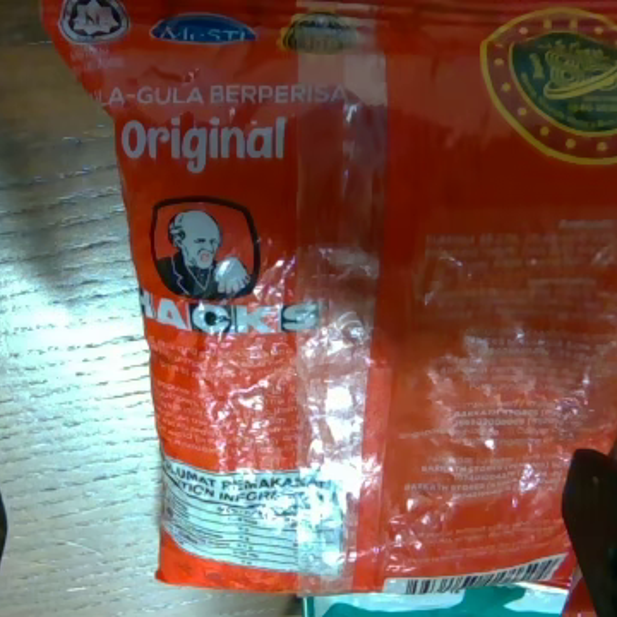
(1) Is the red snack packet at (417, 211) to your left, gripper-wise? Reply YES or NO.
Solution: NO
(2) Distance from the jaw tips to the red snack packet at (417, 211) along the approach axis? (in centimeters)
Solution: 0.7 cm
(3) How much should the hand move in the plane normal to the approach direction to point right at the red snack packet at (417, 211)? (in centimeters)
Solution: right 2.2 cm; up 5.0 cm
